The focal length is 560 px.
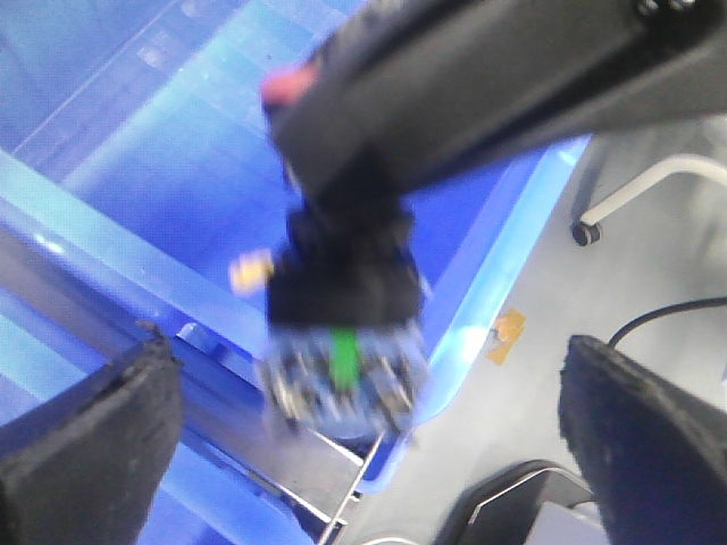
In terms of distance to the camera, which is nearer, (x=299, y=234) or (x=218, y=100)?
(x=299, y=234)

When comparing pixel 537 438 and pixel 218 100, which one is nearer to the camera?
pixel 218 100

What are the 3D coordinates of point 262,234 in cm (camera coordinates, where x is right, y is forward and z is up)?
(-7.1, 39.1, 0.9)

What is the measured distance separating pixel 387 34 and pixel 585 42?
0.03 meters

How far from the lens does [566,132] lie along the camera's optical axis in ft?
0.30

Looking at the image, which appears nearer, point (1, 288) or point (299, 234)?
point (299, 234)

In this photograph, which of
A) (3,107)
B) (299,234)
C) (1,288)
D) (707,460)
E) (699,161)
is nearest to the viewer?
(707,460)

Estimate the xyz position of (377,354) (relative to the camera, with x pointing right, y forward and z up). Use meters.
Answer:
(0.003, 0.122, -0.024)

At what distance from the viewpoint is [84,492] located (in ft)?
0.25

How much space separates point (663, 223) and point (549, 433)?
1.889ft

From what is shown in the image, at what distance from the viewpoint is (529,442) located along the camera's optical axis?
3.615 feet

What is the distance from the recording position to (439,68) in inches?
3.55

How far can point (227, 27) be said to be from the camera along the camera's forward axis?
0.45 m

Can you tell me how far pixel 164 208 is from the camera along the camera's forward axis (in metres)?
0.39

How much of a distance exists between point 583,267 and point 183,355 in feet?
3.85

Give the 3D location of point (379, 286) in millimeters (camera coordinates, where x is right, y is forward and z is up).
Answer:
(3, 118, -8)

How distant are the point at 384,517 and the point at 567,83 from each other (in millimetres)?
1081

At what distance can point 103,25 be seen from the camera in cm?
39.6

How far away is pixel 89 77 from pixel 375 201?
1.265ft

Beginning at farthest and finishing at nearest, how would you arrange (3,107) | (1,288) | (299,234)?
1. (3,107)
2. (1,288)
3. (299,234)

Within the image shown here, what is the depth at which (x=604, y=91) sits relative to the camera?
3.45 inches

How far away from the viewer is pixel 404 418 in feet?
0.42

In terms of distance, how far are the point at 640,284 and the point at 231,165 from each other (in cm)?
110.9
